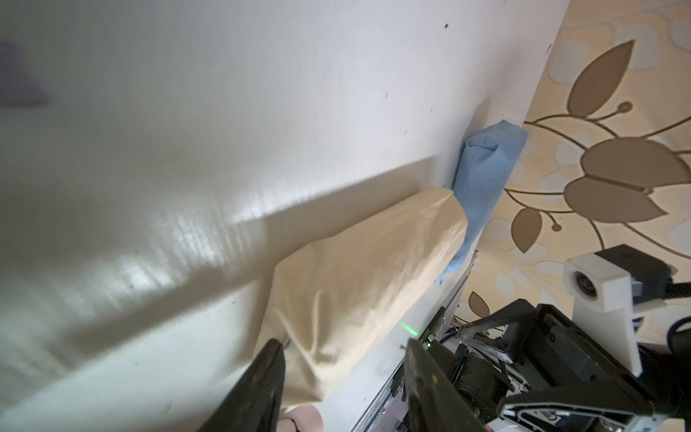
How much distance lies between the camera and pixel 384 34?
10.4 centimetres

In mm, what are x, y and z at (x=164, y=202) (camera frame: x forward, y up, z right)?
(70, 4, -52)

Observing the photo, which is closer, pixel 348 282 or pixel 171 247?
pixel 171 247

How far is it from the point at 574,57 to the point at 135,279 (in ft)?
2.109

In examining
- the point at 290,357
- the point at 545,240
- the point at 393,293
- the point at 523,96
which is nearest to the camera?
the point at 290,357

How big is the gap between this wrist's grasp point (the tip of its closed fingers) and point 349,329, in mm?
8

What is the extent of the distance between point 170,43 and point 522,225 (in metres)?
0.695

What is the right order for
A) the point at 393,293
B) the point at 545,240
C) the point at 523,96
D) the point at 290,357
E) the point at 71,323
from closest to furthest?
the point at 71,323, the point at 290,357, the point at 393,293, the point at 523,96, the point at 545,240

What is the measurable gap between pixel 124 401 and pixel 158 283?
44 millimetres

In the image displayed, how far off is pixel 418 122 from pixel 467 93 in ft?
0.268

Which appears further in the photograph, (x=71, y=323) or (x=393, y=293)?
(x=393, y=293)

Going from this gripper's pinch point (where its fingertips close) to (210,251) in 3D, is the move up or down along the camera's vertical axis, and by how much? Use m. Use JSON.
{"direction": "up", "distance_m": 0.038}

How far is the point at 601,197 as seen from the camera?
460 mm

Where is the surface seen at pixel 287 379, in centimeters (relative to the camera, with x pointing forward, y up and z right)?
(9.7, -6.2, -2.3)

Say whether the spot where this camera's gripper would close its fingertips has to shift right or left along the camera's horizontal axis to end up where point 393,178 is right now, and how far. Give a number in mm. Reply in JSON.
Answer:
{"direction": "right", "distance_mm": 32}

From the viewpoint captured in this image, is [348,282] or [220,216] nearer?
[220,216]

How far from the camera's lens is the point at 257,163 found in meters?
0.084

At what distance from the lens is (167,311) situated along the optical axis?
8.3cm

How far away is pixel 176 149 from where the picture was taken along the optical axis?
0.217 feet

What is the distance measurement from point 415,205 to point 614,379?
8.00 inches

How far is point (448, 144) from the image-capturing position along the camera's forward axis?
0.211 meters

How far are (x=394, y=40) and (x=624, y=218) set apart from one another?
23.99 inches

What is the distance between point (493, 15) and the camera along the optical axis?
0.178m

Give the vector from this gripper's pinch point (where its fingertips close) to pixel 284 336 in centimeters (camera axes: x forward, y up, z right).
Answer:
(-0.3, 0.7, -2.4)

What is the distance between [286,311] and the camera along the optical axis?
3.62 inches

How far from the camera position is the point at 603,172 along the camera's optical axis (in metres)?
0.446

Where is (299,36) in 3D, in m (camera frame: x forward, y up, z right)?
(0.077, 0.054, -0.015)
